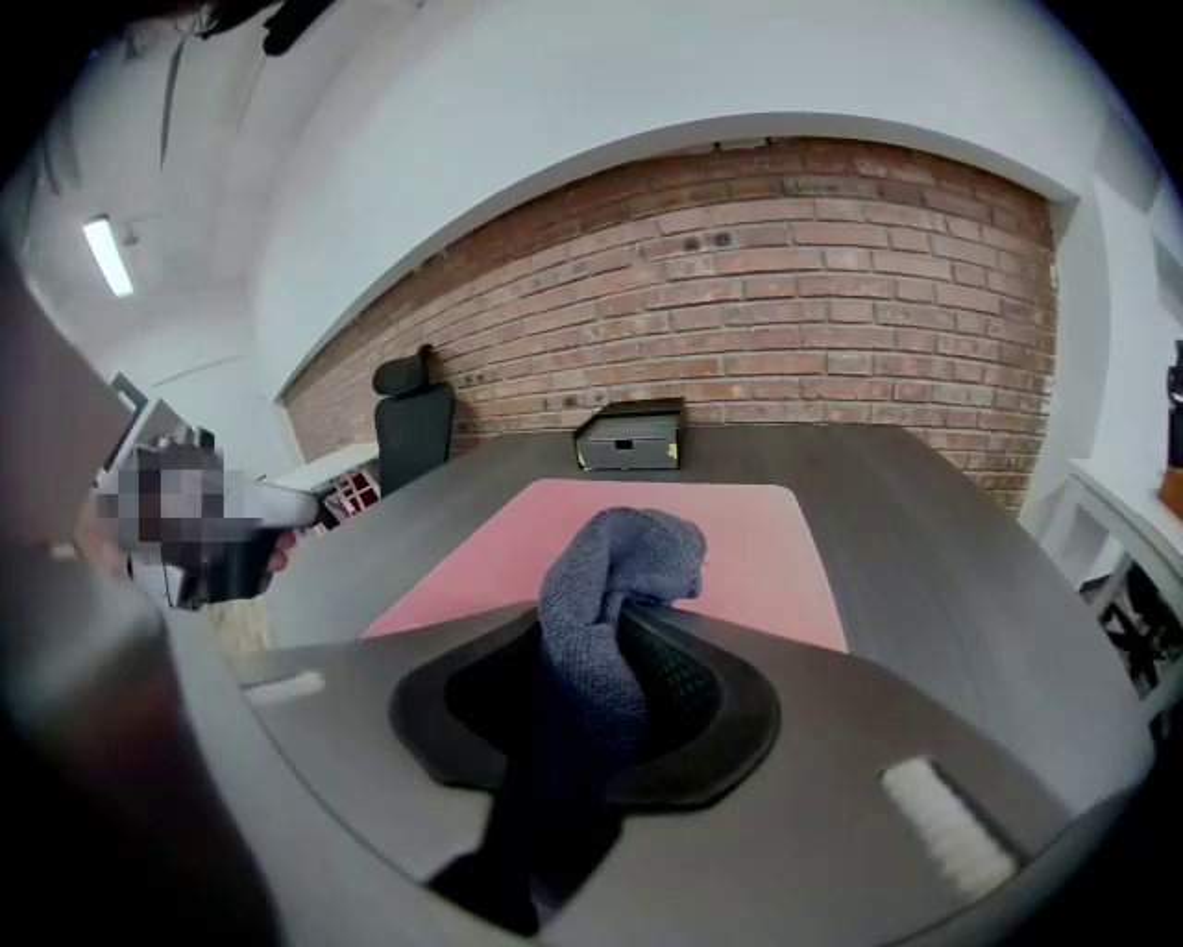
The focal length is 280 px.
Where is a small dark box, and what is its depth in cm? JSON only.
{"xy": [625, 435], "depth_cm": 52.5}
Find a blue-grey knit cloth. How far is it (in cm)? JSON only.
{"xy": [631, 553], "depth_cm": 10.3}
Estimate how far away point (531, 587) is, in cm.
28.7
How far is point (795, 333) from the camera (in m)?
0.516
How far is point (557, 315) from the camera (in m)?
0.731
